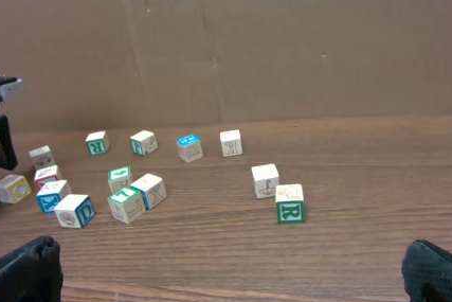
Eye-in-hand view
Operator: Set the gripper width for the teal-lettered cube at pixel (289, 191): how wide is it? Tell me briefly.
Robot: My estimate is 29mm.
Operator: What's the depth to the blue-marked cube at pixel (56, 190)? Tell me briefly.
Robot: Somewhere near 453mm.
Operator: How far is it from the small white-sided wooden cube at pixel (266, 174) over to the blue-marked cube at pixel (56, 190)? Tell me briefly.
Robot: About 278mm, straight-line.
